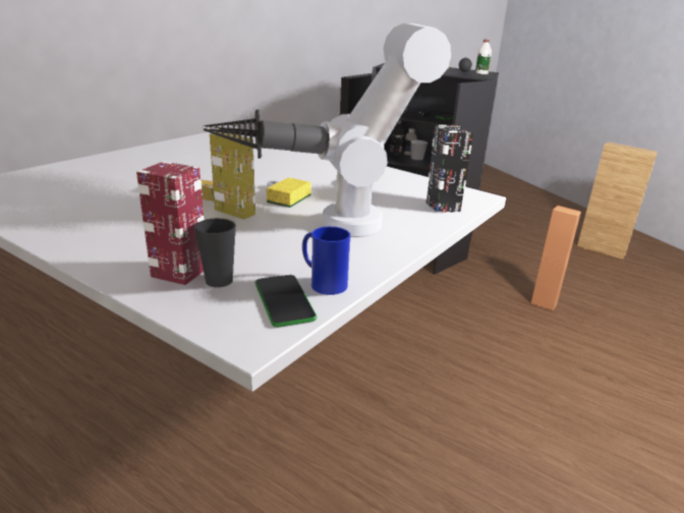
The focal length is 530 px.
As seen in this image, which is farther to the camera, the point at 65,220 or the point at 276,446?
the point at 276,446

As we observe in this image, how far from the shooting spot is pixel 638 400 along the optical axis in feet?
6.087

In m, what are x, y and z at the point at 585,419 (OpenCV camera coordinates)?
(0.834, 0.559, 1.761)

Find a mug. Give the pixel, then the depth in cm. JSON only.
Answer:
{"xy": [328, 259], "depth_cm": 91.1}

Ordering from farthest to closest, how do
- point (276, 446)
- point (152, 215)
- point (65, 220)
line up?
point (276, 446), point (65, 220), point (152, 215)

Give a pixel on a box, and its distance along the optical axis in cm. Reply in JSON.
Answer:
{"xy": [232, 176], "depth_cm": 119.8}

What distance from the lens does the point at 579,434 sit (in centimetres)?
170.2

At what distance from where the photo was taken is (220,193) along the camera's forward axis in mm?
1240

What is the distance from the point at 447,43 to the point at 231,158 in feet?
1.687

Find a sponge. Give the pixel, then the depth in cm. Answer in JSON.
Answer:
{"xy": [288, 192], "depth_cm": 129.1}

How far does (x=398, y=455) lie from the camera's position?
5.276 ft

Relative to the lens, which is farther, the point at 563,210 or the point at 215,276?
the point at 563,210

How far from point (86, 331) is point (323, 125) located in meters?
1.489

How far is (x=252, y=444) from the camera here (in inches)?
64.47

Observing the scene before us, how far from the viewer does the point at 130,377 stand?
189.9 centimetres

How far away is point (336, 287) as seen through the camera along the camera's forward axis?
93.9 cm

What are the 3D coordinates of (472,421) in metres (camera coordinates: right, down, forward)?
(0.436, 0.551, 1.741)

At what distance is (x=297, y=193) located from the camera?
4.333ft

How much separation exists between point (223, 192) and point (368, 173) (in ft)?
1.141

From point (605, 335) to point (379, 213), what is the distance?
60.11 inches
